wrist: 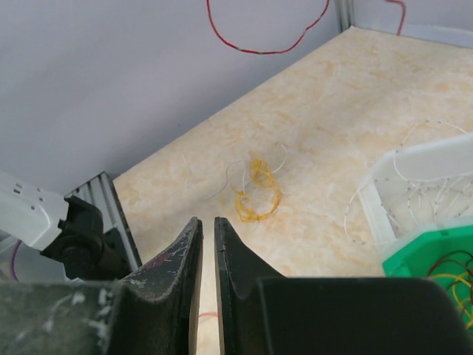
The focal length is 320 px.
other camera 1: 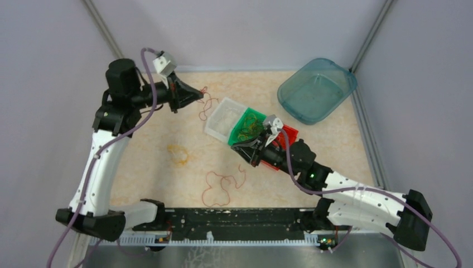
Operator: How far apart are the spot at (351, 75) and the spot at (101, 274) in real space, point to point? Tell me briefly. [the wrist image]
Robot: About 23.7 inches apart.
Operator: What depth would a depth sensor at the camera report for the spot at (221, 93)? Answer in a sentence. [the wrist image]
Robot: The camera is 31.2 inches from the spot at (221, 93).
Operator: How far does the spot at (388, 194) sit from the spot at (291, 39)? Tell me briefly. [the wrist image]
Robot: Straight line: 21.1 inches.
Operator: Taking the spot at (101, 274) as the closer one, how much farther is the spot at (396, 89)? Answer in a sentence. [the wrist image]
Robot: Depth difference is 5.6 inches.
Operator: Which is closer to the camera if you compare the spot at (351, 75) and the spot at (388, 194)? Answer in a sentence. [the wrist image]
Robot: The closer one is the spot at (388, 194).
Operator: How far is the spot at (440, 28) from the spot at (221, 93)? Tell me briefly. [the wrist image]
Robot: 18.9 inches
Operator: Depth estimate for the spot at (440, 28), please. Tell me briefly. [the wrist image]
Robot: About 26.3 inches from the camera.
